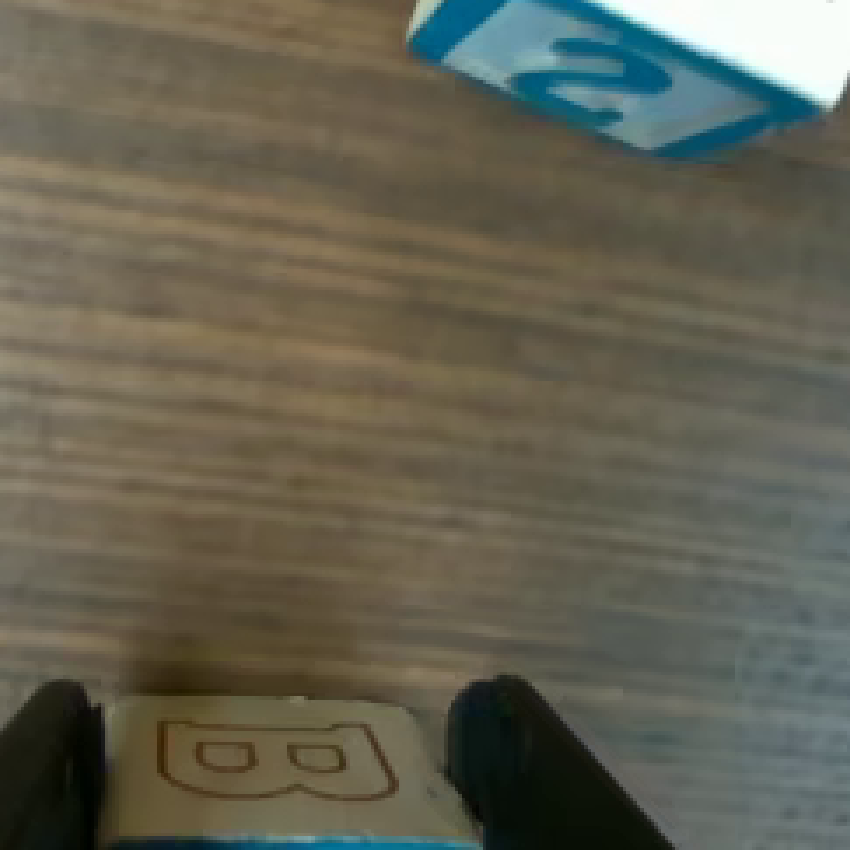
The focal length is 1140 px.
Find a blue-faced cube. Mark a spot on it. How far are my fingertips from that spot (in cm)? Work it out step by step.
Where the fingertips would meet: at (277, 743), depth ≈ 9.5 cm
Blue-faced cube: at (292, 841), depth ≈ 7.9 cm
Ahead = object depth − fingertip depth = 7.9 − 9.5 = -1.6 cm
Right of the fingertips ≈ 0.1 cm
Down from the fingertips ≈ 0.1 cm
Total distance = √(ahead² + right² + down²) = √((-1.6)² + 0.1² + 0.1²) = 1.6 cm
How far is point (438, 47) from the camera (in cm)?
10.5
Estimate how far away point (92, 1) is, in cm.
10.8
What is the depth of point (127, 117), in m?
0.11
